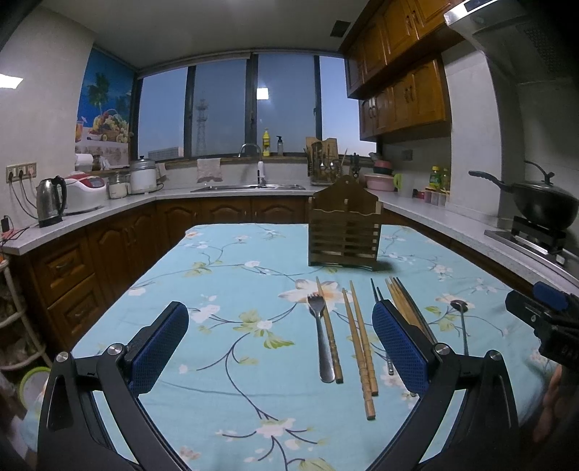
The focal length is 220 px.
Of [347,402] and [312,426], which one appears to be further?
[347,402]

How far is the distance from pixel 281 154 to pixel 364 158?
82.0 cm

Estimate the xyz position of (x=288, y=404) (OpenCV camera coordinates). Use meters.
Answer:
(0.009, 0.149, 0.160)

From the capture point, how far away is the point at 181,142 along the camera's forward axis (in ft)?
6.510

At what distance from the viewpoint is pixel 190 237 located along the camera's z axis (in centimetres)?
62.7

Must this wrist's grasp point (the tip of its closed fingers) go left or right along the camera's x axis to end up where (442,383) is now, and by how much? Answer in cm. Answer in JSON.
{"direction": "right", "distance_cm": 5.0}

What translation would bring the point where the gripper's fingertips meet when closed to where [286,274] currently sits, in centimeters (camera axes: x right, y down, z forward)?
(1.6, 3.3, 28.6)

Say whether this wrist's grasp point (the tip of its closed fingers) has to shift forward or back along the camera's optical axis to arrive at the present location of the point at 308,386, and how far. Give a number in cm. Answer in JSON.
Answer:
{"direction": "forward", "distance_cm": 4.9}

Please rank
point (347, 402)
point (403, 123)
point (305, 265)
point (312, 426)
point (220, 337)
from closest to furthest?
point (312, 426), point (347, 402), point (220, 337), point (305, 265), point (403, 123)

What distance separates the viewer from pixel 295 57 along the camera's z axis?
1778 millimetres

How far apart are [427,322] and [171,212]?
5.180 ft

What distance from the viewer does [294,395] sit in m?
0.170

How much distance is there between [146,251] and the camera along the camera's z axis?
132.6cm

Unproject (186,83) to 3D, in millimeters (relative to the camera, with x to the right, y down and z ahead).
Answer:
(-976, -1637, 1805)

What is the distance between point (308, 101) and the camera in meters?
1.926

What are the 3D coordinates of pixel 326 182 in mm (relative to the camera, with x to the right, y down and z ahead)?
(401, -463, 1805)

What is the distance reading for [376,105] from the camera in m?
1.469

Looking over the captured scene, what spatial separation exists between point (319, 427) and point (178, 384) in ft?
0.452

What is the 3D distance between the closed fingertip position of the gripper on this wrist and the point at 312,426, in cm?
12.6

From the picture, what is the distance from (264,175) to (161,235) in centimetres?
96.8

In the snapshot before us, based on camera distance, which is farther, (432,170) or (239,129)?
(239,129)

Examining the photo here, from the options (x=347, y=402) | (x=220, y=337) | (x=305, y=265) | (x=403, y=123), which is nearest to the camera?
(x=347, y=402)

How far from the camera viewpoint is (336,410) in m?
0.150

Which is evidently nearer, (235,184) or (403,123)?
(403,123)

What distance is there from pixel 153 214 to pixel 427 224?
162.4cm

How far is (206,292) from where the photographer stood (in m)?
0.346

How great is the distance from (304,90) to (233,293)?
7.332ft
